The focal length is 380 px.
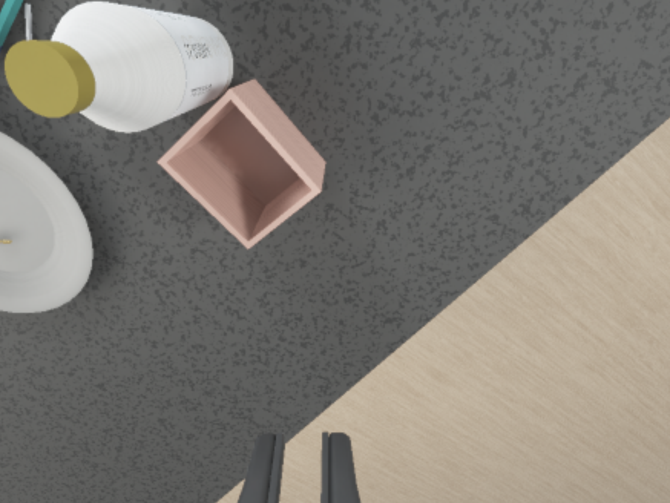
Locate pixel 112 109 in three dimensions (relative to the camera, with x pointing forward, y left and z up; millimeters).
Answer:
(190, 113, 72)

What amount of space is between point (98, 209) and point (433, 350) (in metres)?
1.271

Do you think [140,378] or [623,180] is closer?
[140,378]

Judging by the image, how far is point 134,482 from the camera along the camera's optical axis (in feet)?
2.025

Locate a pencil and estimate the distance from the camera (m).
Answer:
(14, 2), 0.292 m

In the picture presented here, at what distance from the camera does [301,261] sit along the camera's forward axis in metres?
0.412

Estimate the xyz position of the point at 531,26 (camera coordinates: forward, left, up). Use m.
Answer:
(0.303, -0.156, 0.178)

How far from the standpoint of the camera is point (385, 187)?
0.370m

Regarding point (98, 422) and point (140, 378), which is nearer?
point (140, 378)

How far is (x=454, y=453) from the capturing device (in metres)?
1.711

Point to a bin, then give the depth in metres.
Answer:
(247,163), 0.358 metres

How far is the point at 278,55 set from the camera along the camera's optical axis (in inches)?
12.43

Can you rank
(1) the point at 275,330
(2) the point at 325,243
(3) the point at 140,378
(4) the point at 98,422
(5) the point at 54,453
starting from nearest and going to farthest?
(2) the point at 325,243 → (1) the point at 275,330 → (3) the point at 140,378 → (4) the point at 98,422 → (5) the point at 54,453

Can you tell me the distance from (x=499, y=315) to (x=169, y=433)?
112.9cm

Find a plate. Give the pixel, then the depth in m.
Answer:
(5,207), 0.384 m

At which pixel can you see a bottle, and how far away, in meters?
(121, 66), 0.182 meters

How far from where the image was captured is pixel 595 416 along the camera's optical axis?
157.6 centimetres

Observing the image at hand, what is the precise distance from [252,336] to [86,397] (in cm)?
26.7

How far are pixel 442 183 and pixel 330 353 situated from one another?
0.803ft

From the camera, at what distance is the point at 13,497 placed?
648 millimetres

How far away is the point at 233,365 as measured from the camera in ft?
1.602
